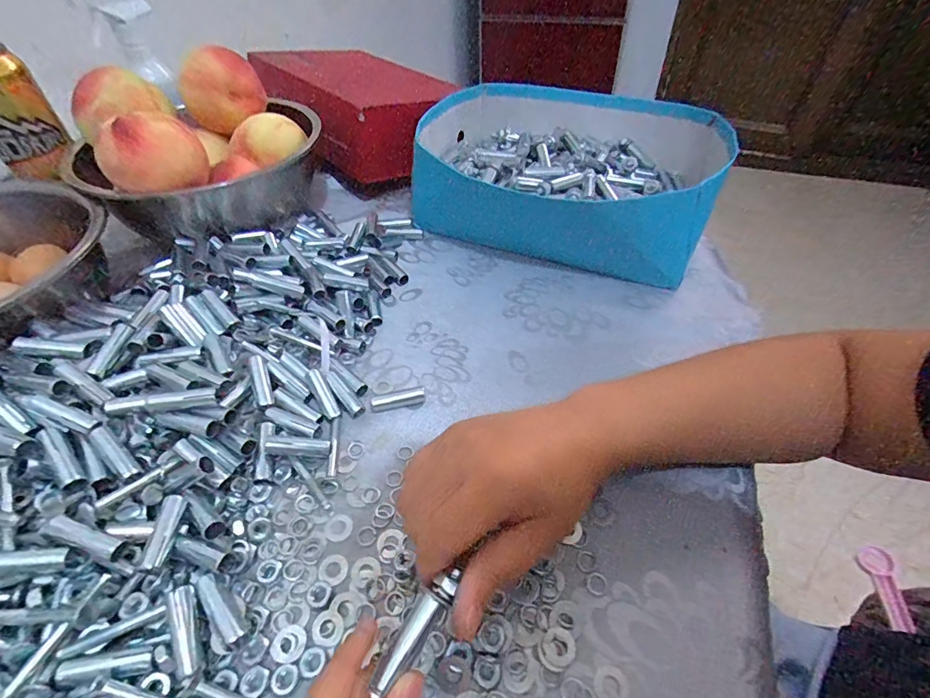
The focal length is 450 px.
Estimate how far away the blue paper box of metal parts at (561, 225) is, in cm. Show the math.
Edges: (413, 139), (714, 205)
True size: about 33.9 cm
Size in pixels = sqrt((714 - 413)^2 + (205 - 139)^2) = 308 px
Depth = focal length * true size / size in pixels = 450 * 33.9 / 308 = 49.5 cm
